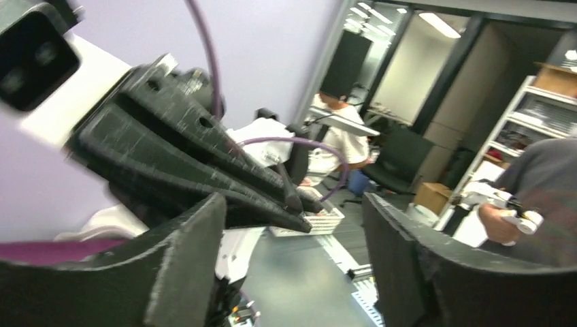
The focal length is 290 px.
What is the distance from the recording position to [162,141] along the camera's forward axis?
0.16 meters

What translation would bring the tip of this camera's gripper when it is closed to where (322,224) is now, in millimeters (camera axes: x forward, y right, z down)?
(911, 106, 199)

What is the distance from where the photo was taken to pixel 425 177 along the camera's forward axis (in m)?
3.95

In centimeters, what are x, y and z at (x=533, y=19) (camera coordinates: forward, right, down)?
(297.1, 245.1, -147.2)

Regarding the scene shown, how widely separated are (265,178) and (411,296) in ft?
0.30

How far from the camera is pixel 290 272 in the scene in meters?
0.84

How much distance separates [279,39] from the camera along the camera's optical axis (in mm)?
734

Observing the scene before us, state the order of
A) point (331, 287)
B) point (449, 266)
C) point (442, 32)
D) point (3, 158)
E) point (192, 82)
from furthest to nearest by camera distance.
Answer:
point (442, 32), point (331, 287), point (3, 158), point (192, 82), point (449, 266)

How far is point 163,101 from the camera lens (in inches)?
6.21

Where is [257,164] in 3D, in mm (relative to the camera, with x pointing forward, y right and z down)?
(165, -20, 0)

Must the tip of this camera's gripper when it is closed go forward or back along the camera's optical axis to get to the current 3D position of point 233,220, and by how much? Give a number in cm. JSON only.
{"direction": "forward", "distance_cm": 3.6}

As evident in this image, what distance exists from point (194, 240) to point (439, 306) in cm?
8.7

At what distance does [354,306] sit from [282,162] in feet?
1.85

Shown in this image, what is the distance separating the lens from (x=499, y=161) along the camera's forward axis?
2827mm

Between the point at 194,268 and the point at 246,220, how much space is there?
0.07m

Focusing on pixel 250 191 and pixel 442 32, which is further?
pixel 442 32

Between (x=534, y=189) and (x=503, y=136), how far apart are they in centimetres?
256.7

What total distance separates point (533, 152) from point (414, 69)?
3556 mm

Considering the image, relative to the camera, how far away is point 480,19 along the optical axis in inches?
136.01

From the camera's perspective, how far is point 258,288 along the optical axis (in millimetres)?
742

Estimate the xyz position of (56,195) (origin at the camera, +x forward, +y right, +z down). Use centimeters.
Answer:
(64.0, -52.1, 6.9)

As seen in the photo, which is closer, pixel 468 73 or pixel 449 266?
pixel 449 266

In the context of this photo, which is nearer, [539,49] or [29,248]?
[29,248]

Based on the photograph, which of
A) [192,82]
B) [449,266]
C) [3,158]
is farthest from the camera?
[3,158]

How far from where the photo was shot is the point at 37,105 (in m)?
0.14

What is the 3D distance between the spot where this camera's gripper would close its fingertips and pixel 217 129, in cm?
6.2

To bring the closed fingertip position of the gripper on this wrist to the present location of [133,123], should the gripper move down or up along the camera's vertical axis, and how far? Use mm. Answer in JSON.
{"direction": "up", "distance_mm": 40}
